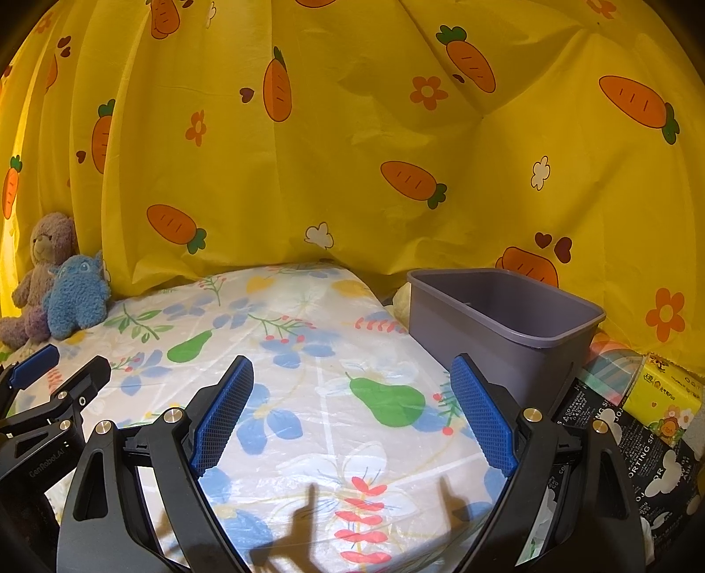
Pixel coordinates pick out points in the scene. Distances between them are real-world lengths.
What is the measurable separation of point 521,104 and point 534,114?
0.04 m

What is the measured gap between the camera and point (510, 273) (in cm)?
42.6

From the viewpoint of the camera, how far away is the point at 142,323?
0.41 meters

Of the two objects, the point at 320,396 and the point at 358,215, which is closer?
the point at 320,396

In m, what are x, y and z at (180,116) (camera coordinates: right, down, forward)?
(-0.380, -0.386, 0.431)

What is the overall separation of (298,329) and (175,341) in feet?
0.67

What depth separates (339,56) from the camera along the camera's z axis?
44.5 centimetres

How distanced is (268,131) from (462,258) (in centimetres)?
53.3

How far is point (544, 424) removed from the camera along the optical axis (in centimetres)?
6.1

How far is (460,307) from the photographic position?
25.9 centimetres

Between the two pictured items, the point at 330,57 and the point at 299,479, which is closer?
the point at 299,479

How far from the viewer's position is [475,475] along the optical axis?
16.3 centimetres

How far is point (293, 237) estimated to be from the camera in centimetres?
53.0

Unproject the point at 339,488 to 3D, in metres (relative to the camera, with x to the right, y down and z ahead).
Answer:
(-0.008, 0.153, 0.168)

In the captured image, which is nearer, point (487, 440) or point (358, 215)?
point (487, 440)

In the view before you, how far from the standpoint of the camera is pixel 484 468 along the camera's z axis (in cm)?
16.8

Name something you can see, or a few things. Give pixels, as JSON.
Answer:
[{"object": "grey plastic bin", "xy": [506, 326]}, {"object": "yellow tissue pack", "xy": [665, 392]}]

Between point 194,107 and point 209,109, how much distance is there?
0.07m
